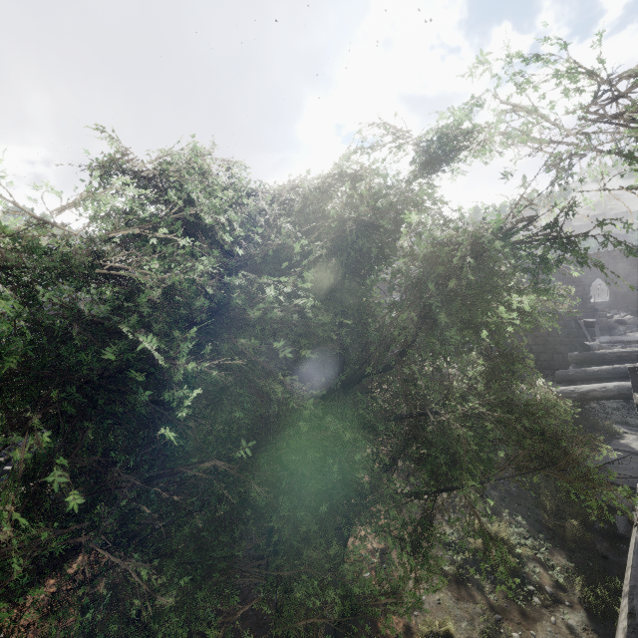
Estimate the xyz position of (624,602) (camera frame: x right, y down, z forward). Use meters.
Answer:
(3.24, 3.01, 3.38)

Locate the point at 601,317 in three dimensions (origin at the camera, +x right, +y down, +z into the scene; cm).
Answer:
(2400, -13, 2709)

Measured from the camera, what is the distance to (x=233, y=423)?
2.07 meters

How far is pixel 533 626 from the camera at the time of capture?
216 inches

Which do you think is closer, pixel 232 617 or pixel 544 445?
pixel 232 617

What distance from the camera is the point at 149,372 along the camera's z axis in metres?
1.53

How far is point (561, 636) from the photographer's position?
17.6 feet

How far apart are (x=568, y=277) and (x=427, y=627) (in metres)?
34.6

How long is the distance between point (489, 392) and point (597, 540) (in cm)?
617

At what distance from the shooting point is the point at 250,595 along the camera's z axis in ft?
19.1

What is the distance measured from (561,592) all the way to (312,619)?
6.94 meters

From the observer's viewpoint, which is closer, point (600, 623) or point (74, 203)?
point (74, 203)

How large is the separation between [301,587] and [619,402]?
16.7 meters

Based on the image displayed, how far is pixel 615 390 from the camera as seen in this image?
7.87 metres

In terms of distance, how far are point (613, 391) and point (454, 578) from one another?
5.94 meters

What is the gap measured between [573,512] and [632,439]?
544 centimetres

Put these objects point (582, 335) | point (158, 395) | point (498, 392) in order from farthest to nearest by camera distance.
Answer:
point (582, 335) → point (498, 392) → point (158, 395)

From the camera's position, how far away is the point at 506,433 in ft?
12.4

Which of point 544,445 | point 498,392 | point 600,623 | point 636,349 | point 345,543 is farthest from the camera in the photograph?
point 636,349

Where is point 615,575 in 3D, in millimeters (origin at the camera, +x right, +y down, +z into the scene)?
(5916, 5120, 6363)

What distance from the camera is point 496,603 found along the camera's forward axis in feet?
18.9

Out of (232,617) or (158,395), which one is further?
(232,617)

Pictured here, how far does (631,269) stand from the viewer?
34.3 m
